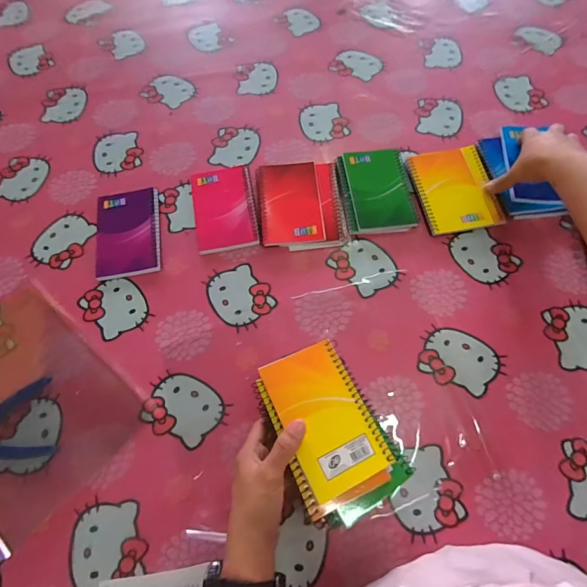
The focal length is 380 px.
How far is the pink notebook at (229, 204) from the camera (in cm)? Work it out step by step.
Endpoints: (217, 170), (230, 250)
Actual size ≈ 11.3 cm
Apparent size = √((230 - 217)² + (250 - 170)²) = 81 px
Distance from the camera = focal length × actual size / apparent size = 380 × 11.3 / 81 = 53.0 cm
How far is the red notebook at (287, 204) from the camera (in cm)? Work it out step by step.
Endpoints: (287, 164), (294, 244)
Actual size ≈ 11.1 cm
Apparent size = √((294 - 287)² + (244 - 164)²) = 80 px
Distance from the camera = focal length × actual size / apparent size = 380 × 11.1 / 80 = 52.7 cm
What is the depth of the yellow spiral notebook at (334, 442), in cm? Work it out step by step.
Endpoints: (295, 352), (359, 498)
Actual size ≈ 15.2 cm
Apparent size = √((359 - 295)² + (498 - 352)²) = 159 px
Distance from the camera = focal length × actual size / apparent size = 380 × 15.2 / 159 = 36.3 cm
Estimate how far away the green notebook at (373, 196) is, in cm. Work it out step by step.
Endpoints: (369, 151), (384, 233)
Actual size ≈ 11.6 cm
Apparent size = √((384 - 369)² + (233 - 151)²) = 83 px
Distance from the camera = focal length × actual size / apparent size = 380 × 11.6 / 83 = 53.1 cm
